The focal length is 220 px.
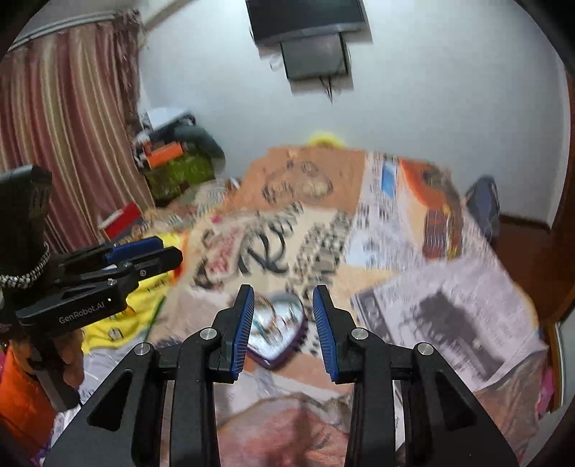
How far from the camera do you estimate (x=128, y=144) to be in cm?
150.3

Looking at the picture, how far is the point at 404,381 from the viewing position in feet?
0.20

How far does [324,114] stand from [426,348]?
1.52 m

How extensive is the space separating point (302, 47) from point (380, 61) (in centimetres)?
48.6

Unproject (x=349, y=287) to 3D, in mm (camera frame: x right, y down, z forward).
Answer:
(102, 73, 308)

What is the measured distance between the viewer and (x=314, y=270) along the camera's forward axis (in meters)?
0.34

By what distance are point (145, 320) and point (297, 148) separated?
79.9 centimetres

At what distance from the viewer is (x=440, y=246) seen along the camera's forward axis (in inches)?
15.35

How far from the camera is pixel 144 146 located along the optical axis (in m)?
1.46

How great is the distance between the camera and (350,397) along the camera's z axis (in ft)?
0.64

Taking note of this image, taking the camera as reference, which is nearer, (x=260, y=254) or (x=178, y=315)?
(x=178, y=315)

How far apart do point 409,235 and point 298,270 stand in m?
0.29

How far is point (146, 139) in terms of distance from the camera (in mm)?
1466

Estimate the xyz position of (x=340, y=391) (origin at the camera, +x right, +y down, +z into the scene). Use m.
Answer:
(0.069, 0.177, 0.204)

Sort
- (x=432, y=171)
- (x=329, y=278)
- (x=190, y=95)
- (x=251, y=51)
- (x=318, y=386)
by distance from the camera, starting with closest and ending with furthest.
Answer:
(x=318, y=386), (x=329, y=278), (x=432, y=171), (x=251, y=51), (x=190, y=95)

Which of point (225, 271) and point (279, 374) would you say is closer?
point (279, 374)

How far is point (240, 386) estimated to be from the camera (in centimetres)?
21.8

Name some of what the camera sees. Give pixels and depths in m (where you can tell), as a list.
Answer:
- dark television (307,18)
- striped curtain (60,143)
- box (278,332): 0.255 m
